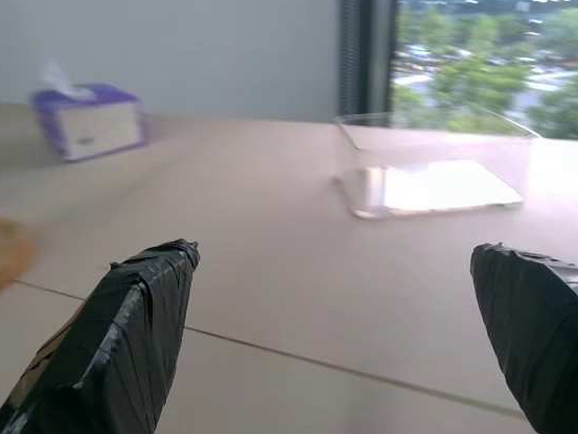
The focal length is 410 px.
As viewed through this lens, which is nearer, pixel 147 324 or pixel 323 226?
pixel 147 324

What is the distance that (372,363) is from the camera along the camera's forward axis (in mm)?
208

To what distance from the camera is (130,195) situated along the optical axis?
1.312 feet

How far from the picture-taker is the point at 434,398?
187 millimetres

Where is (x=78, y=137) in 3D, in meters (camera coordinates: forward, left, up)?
(0.469, 0.240, 0.091)

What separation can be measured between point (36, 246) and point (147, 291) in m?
0.305

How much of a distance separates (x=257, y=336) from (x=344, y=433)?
72mm

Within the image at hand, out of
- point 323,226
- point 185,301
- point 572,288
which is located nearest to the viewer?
point 572,288

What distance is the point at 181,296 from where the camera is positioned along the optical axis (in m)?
0.090

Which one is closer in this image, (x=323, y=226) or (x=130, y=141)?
(x=323, y=226)

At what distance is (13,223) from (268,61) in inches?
24.03

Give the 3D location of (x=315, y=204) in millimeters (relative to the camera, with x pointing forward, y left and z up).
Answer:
(364, -23, 11)

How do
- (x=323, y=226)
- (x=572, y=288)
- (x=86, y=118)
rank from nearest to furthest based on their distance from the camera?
(x=572, y=288), (x=323, y=226), (x=86, y=118)

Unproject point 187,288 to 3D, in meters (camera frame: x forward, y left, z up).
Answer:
(0.095, 0.023, -0.016)

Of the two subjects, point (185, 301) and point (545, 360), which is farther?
point (185, 301)

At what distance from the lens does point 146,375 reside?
69 millimetres

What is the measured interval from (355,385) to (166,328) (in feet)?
0.472

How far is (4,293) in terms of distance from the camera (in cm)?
26.9

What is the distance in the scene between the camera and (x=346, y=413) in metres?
0.184

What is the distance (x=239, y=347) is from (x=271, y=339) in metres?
0.018

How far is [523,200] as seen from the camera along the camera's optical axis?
349mm

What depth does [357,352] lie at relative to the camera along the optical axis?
0.704 ft
